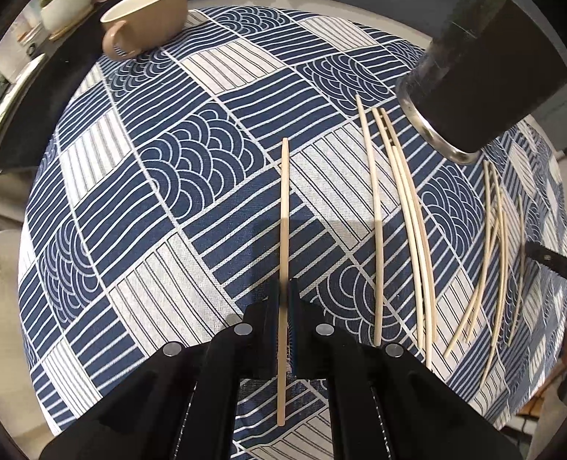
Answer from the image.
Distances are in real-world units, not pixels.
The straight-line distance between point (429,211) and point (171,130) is 6.4in.
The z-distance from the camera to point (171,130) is 4.4in.
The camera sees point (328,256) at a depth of 4.2in.
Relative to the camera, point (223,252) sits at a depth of 4.0in.
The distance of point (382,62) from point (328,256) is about 7.0in.
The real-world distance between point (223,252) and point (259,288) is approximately 0.9in.
